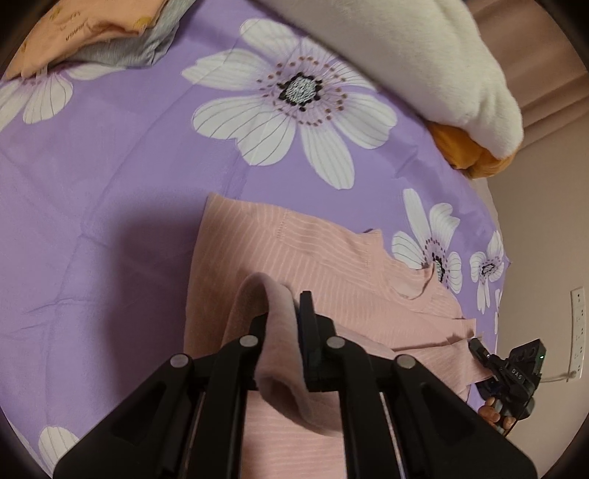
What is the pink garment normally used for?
Being worn as clothing.
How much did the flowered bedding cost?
The price of the flowered bedding cannot be determined from the photo.
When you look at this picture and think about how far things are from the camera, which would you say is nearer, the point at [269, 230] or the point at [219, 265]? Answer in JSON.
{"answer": "point at [219, 265]"}
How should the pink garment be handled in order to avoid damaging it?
It should be gripped gently and lifted without pulling hard, so that the fabric is not stretched or snagged.
